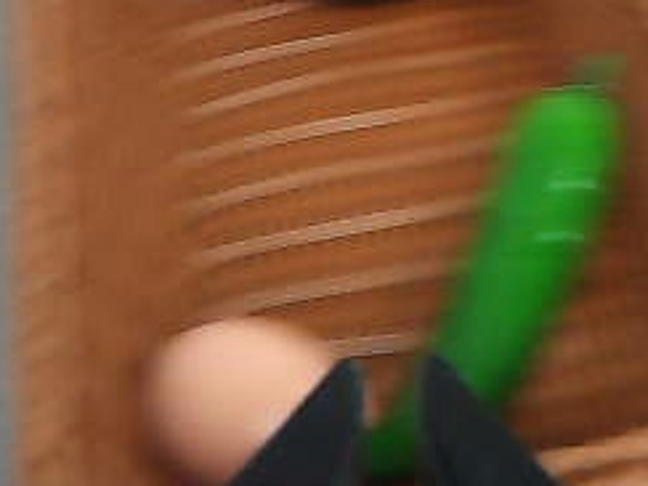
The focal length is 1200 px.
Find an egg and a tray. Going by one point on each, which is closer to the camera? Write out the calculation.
Egg: pixel (227, 381), depth ≈ 28.5 cm
Tray: pixel (240, 144), depth ≈ 39.9 cm
Depths: 28.5 < 39.9
Closer: egg
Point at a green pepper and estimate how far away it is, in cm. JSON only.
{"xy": [545, 208], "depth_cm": 32.8}
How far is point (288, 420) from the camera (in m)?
0.105
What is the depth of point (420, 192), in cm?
37.7
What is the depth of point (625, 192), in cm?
35.5
